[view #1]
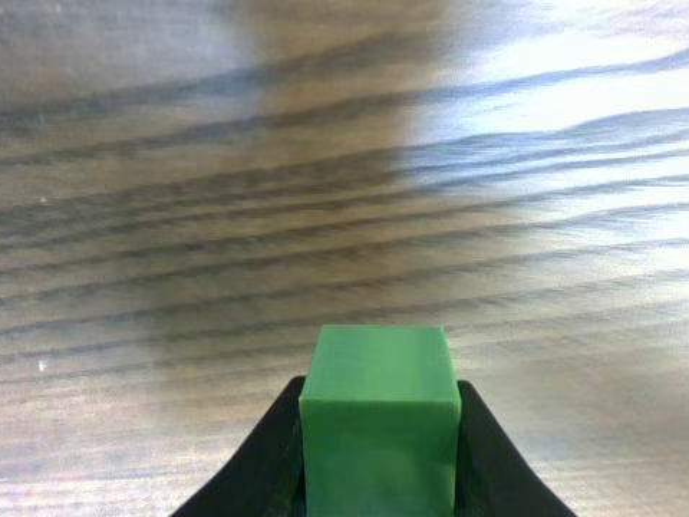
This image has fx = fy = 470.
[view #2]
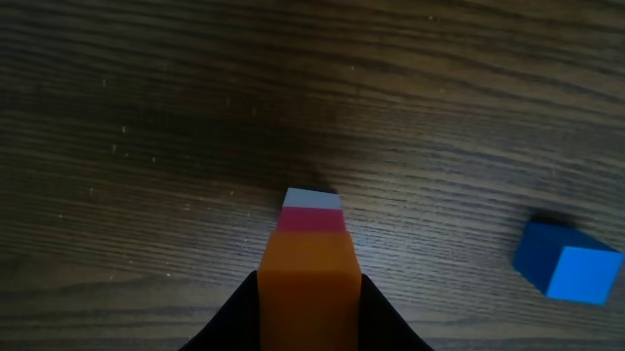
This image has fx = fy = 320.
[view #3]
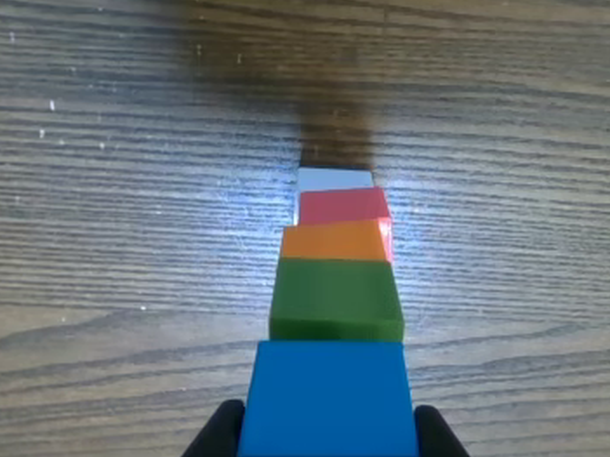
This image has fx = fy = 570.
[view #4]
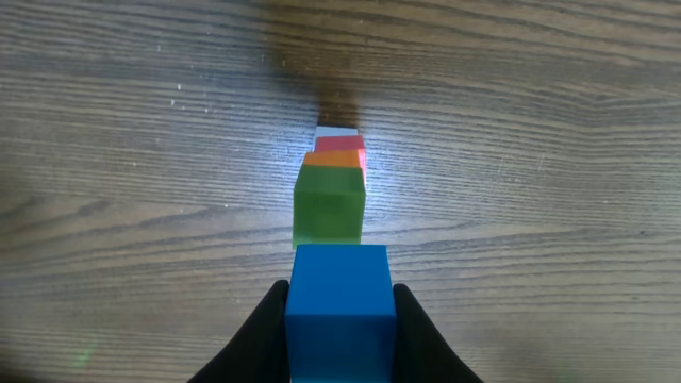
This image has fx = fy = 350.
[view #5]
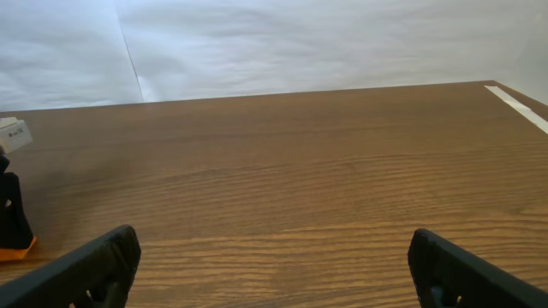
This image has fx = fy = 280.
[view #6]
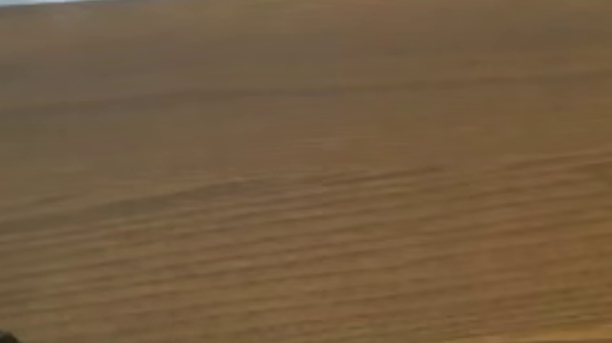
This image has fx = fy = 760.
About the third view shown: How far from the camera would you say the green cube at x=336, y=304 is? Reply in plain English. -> 10.7 centimetres from the camera.
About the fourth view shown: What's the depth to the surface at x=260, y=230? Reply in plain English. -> Roughly 24.9 centimetres.
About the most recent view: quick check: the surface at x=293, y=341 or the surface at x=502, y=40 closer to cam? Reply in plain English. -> Going with the surface at x=293, y=341.
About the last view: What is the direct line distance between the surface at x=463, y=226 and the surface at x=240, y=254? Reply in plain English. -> They're about 10.8 centimetres apart.
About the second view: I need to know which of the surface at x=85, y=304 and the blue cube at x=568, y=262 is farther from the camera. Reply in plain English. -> The surface at x=85, y=304, I'd say.
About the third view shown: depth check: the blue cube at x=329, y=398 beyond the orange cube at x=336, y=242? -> No.
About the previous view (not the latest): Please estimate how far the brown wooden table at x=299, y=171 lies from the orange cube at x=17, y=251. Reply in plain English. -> Best guess: 32.5 centimetres.
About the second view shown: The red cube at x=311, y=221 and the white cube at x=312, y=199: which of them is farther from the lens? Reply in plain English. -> The white cube is deeper.
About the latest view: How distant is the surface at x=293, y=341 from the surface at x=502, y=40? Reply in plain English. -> roughly 29.0 centimetres
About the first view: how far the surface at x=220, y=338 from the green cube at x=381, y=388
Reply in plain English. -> About 6.5 centimetres.
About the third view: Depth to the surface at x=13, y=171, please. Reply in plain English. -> Depth: 20.8 centimetres.
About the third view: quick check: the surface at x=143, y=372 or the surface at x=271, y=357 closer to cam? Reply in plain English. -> Pretty sure it's the surface at x=271, y=357.
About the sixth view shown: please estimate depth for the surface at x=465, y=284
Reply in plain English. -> Roughly 33.3 centimetres.
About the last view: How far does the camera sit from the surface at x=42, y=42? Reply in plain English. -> Close to 57.8 centimetres.
